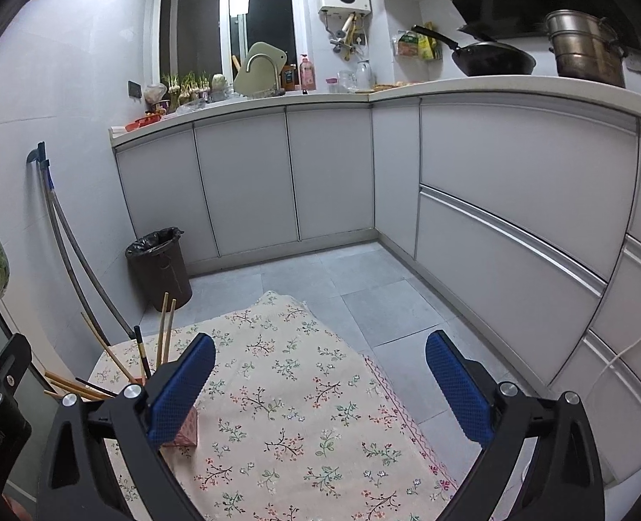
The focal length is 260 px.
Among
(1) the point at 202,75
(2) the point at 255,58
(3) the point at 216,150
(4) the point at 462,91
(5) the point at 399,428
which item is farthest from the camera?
(1) the point at 202,75

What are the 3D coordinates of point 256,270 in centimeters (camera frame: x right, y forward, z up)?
(-31.3, 124.8, -4.8)

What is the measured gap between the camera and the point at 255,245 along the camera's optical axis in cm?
124.1

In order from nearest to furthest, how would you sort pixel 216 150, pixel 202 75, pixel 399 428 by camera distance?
pixel 399 428, pixel 216 150, pixel 202 75

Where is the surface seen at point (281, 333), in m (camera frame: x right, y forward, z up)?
(-0.076, 0.487, -0.140)

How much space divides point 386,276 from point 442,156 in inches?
22.53

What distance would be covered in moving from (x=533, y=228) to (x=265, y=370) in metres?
0.65

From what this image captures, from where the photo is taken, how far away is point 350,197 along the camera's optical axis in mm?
1257

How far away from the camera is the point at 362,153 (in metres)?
1.17

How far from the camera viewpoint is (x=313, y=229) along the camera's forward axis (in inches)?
50.66

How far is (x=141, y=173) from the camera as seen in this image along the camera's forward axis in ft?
3.03

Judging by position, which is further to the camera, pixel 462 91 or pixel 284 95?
pixel 284 95

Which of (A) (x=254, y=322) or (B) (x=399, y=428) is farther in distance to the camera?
(A) (x=254, y=322)

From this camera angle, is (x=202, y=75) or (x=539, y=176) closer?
(x=539, y=176)

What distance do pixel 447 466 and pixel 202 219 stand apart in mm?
1271

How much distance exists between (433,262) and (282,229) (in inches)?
27.61

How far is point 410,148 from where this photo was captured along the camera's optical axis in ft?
2.90

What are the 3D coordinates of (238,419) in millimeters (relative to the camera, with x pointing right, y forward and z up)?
(-125, 331, -242)

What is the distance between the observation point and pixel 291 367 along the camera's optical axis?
0.41 meters

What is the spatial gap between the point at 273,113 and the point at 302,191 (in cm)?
38.3

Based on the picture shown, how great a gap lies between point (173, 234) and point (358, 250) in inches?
35.48

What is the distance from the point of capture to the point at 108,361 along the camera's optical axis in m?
0.41

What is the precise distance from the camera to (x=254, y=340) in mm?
470
